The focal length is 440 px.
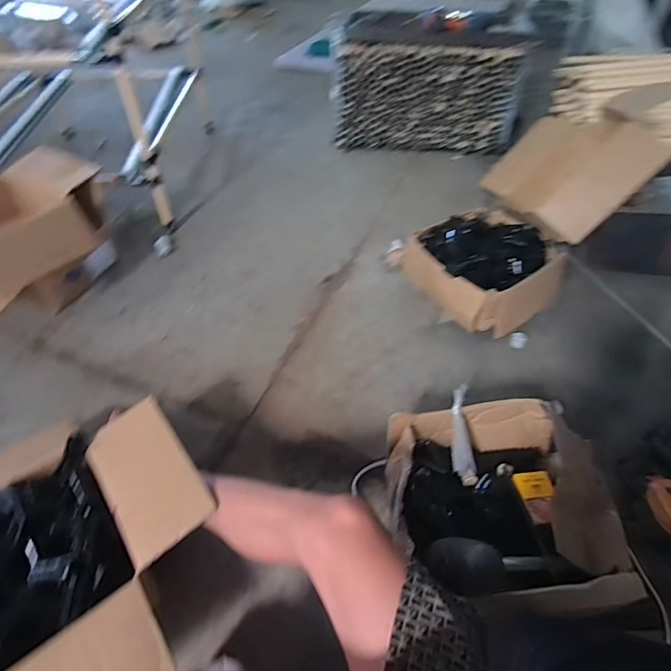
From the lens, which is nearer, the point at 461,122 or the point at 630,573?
the point at 630,573

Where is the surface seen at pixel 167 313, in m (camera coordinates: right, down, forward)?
(-0.466, -0.063, 1.200)

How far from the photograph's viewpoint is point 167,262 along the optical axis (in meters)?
1.338

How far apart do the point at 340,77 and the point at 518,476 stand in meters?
1.477

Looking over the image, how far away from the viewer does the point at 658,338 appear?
1.102m

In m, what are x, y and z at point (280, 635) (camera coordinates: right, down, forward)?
(-0.089, 0.483, 0.734)

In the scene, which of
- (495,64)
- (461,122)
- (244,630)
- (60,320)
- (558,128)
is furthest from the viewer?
(461,122)

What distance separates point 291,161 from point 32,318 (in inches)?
44.04

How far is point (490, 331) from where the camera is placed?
1.140 m

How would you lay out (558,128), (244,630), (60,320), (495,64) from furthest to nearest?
(495,64), (558,128), (60,320), (244,630)

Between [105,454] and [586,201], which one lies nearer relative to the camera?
[105,454]

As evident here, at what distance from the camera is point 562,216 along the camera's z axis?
48.47 inches

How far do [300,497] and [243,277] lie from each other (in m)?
0.847

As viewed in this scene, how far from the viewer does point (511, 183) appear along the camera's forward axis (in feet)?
4.599

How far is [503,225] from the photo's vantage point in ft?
4.376

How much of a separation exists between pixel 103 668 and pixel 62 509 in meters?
0.237

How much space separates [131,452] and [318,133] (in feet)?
5.414

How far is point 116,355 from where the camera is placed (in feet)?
3.581

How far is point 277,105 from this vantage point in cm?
207.1

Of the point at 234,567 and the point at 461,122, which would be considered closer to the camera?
the point at 234,567

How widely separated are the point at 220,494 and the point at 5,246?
81.8cm

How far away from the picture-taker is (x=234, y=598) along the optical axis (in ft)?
2.471

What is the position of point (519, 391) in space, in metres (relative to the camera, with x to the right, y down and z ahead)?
(0.420, 0.125, 1.028)
